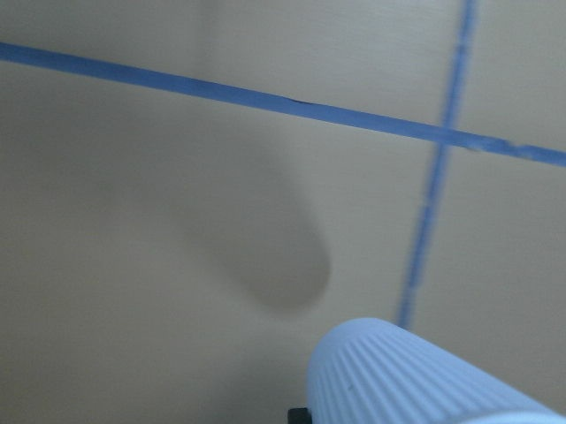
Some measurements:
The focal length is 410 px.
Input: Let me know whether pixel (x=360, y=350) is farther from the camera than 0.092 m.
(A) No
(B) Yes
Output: B
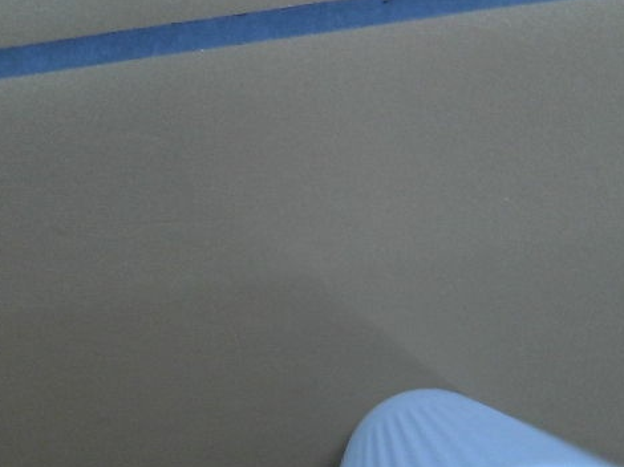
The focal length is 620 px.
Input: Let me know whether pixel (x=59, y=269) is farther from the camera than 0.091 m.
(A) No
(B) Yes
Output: B
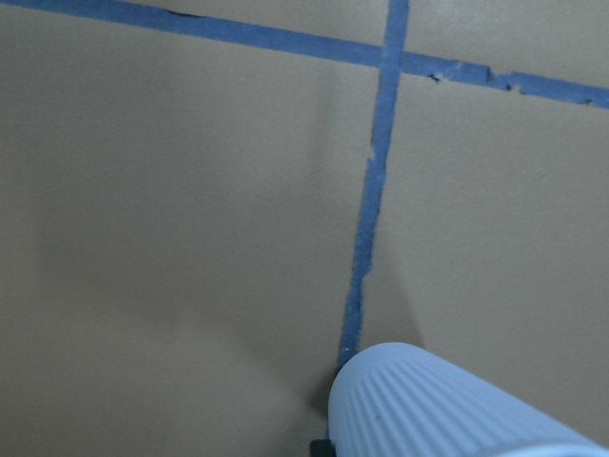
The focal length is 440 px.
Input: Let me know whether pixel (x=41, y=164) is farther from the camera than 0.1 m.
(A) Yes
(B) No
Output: A
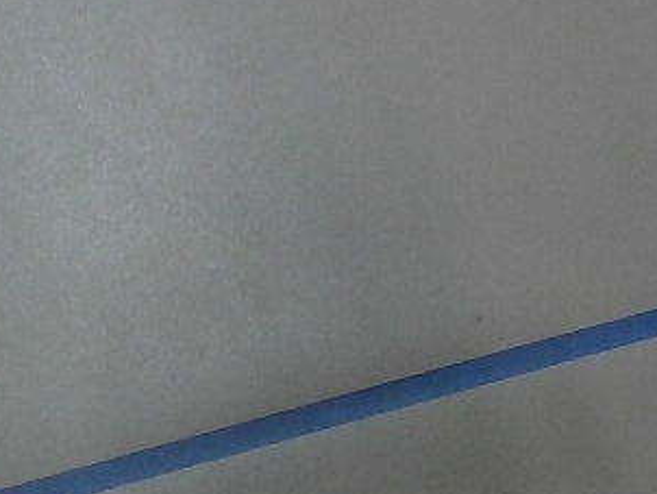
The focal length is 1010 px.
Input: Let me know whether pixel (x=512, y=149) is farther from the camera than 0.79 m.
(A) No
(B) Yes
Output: A
